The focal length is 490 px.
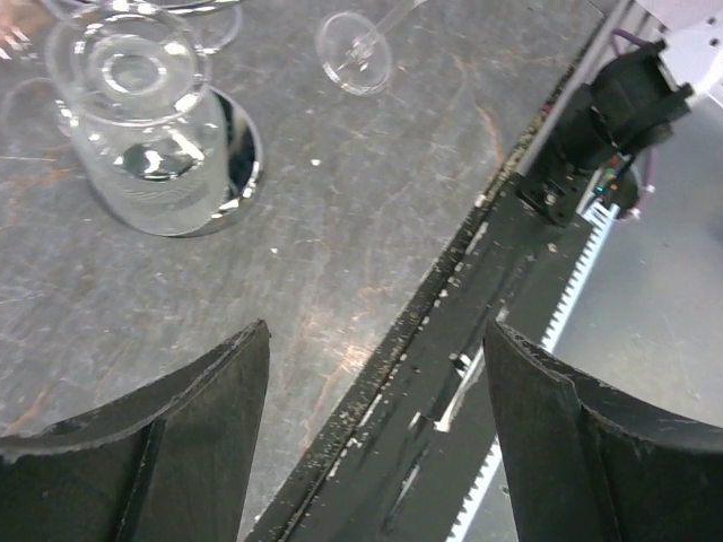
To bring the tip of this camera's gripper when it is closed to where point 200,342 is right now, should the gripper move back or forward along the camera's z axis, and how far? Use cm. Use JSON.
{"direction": "forward", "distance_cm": 24.8}

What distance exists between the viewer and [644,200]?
0.571m

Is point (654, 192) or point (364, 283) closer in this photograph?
point (364, 283)

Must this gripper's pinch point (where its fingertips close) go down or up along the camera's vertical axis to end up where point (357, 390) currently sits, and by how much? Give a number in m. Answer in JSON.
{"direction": "down", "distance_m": 0.084}

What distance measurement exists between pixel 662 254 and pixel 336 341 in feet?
1.331

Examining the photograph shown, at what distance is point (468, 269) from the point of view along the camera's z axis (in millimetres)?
481

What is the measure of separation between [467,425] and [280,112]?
1.118 feet

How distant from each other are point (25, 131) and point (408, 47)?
14.78 inches

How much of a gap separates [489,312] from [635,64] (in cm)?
26.0

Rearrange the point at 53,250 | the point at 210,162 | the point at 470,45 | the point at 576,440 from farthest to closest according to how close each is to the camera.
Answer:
the point at 470,45
the point at 53,250
the point at 210,162
the point at 576,440

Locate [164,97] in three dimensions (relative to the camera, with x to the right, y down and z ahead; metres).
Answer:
(-0.077, -0.068, 0.194)

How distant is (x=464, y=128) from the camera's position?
1.740ft

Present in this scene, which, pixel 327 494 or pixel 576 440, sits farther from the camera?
pixel 327 494

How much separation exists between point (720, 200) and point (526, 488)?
0.678 metres

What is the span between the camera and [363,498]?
395mm

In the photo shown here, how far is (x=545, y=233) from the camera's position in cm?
51.7

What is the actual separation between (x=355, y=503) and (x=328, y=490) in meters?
0.025

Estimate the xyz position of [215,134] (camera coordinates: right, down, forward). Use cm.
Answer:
(-6.9, -6.4, 23.4)

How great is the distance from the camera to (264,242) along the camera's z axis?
43.4cm

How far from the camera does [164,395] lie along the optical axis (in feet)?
0.298

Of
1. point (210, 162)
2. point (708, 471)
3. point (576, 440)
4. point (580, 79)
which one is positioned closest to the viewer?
point (708, 471)

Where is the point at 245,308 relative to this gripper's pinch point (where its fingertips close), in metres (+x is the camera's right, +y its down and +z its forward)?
(-0.101, 0.013, 0.265)

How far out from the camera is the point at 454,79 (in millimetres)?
546

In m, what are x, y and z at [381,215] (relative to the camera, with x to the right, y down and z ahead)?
(0.019, -0.054, 0.474)

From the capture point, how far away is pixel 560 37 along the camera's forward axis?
2.018 ft

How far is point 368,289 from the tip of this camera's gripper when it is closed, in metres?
0.300

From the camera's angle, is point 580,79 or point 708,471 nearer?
point 708,471
